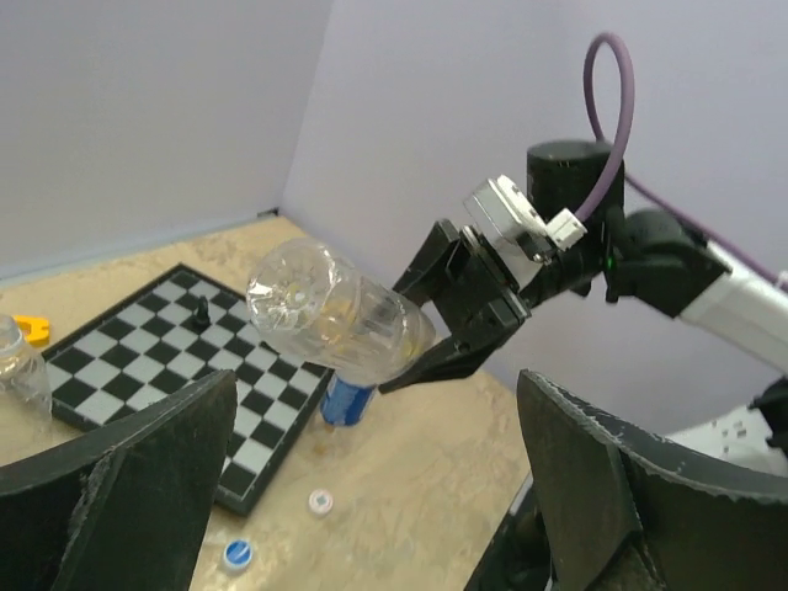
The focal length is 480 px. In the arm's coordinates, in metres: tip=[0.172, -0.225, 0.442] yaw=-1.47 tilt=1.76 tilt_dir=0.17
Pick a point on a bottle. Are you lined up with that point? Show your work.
Bottle: at (315, 308)
Spot straight below the gripper: below the picture
Error right in the picture ~ -0.018 m
Error up in the picture ~ 0.095 m
Picture right, in the arm's axes = (cos(yaw), sin(yaw)) = (cos(-1.47), sin(-1.47)) = (0.101, -0.995)
Picture up, in the arm's axes = (-sin(yaw), cos(yaw)) = (0.995, 0.101)
Move = error right * picture right + error up * picture up = -0.018 * (0.101, -0.995) + 0.095 * (0.995, 0.101) = (0.093, 0.028) m
Goal = tip + move = (0.172, -0.225) + (0.093, 0.028) = (0.265, -0.197) m
Length of the move = sqrt(0.093**2 + 0.028**2) = 0.097 m
Lined up (within 0.02 m)? 0.097 >= 0.02, so no
